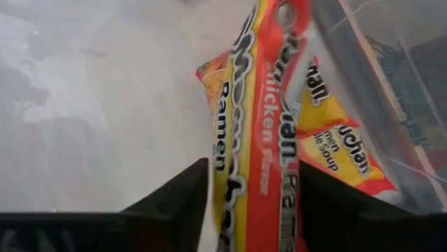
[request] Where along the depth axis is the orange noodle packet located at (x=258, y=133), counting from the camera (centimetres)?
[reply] 7.5 cm
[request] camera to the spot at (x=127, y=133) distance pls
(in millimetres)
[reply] 305 mm
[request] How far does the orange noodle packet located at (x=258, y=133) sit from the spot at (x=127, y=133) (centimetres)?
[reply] 27.0 cm
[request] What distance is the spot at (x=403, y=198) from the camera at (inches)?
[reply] 9.2 in
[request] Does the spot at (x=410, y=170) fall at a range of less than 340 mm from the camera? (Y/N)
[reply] Y
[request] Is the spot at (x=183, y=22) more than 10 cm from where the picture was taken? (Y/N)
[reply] Y
